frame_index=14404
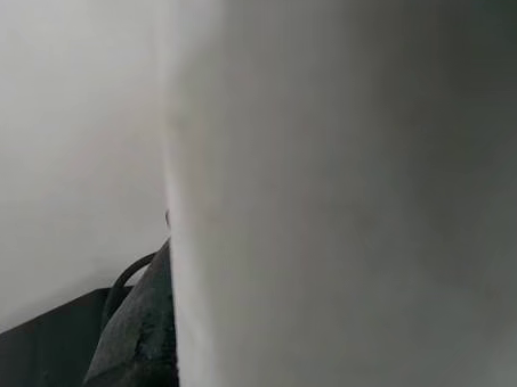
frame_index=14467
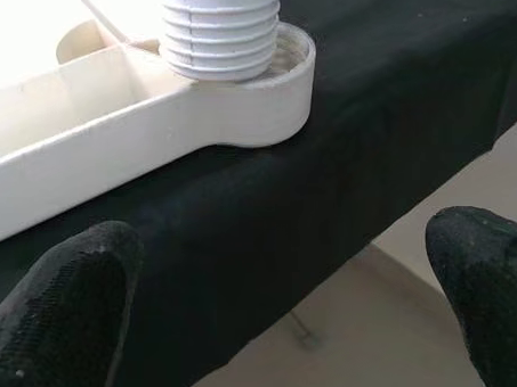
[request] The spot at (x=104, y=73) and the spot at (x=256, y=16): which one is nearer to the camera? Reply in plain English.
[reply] When the spot at (x=104, y=73) and the spot at (x=256, y=16) are compared by distance to the camera, the closer is the spot at (x=256, y=16).
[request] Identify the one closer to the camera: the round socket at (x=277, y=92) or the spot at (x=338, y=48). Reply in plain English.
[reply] Of the two, the round socket at (x=277, y=92) and the spot at (x=338, y=48), the one nearest the camera is the round socket at (x=277, y=92).
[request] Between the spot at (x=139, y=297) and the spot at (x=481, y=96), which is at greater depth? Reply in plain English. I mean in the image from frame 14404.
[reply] Between the spot at (x=139, y=297) and the spot at (x=481, y=96), the greater distance from the camera belongs to the spot at (x=139, y=297).
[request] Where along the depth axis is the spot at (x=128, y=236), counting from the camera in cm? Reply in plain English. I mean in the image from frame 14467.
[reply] From the lens, the spot at (x=128, y=236) is about 9.3 cm away.
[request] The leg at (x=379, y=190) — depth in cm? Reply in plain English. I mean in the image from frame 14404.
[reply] Looking through the camera, the leg at (x=379, y=190) is about 6.5 cm away.
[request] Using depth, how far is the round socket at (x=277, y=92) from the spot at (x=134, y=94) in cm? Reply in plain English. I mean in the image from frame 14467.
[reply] The round socket at (x=277, y=92) and the spot at (x=134, y=94) are 8.0 cm apart.
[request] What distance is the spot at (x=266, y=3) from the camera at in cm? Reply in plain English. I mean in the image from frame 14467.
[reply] The distance from the camera to the spot at (x=266, y=3) comes out to 18.4 cm.
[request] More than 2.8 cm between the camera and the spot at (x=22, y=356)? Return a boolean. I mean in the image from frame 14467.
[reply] True
